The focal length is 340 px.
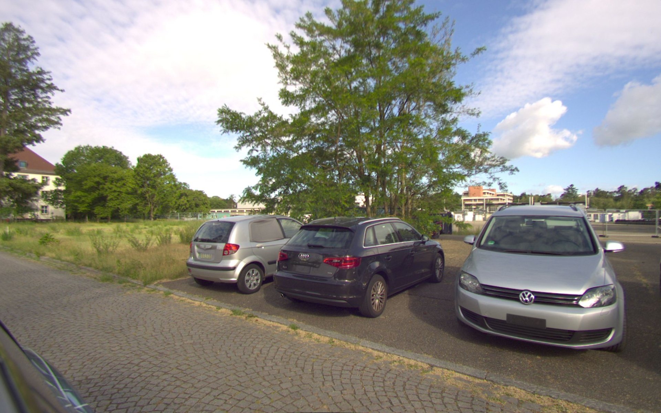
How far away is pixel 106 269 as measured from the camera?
9435 millimetres

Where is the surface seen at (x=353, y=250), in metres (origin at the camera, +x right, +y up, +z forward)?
(0.40, -0.61, 4.83)

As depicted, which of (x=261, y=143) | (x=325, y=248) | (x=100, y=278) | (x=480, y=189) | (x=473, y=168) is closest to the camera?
(x=325, y=248)

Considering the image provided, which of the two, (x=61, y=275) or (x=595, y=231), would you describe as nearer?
(x=595, y=231)

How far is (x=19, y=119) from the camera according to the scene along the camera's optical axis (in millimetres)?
49611

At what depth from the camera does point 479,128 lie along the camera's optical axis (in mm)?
15534

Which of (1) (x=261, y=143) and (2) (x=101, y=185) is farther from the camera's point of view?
(2) (x=101, y=185)

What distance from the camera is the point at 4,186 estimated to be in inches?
1818

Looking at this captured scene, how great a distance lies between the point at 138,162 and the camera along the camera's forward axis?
56.3 meters

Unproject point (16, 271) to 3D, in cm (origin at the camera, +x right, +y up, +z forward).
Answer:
(-888, -183, 987)

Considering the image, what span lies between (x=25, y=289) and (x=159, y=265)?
2598 millimetres

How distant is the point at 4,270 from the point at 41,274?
1526mm

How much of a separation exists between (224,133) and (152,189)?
168 ft

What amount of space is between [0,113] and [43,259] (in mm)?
55523

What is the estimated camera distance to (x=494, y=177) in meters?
15.3

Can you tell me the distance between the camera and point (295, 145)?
475 inches

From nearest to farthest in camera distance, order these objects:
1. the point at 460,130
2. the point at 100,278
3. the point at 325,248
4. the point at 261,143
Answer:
the point at 325,248 < the point at 100,278 < the point at 261,143 < the point at 460,130

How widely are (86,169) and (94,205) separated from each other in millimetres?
9550

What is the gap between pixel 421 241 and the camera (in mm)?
6579

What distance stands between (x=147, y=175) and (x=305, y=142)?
51.0m

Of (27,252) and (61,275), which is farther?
(27,252)

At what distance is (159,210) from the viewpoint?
54.6m

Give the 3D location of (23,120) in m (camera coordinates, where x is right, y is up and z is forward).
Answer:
(-45.74, 12.53, 52.09)
